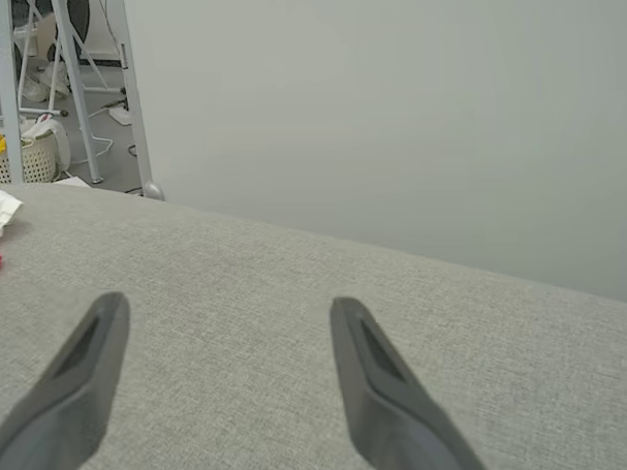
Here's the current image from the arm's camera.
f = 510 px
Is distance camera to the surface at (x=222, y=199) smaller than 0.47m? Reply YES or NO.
NO.
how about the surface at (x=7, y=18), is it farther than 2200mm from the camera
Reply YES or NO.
NO.
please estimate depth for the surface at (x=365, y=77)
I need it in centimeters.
About 53.4cm.
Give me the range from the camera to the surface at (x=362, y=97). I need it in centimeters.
About 54.4cm.
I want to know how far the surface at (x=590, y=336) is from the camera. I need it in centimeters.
Depth: 27.7cm.
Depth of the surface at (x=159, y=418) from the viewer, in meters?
That's 0.209m.
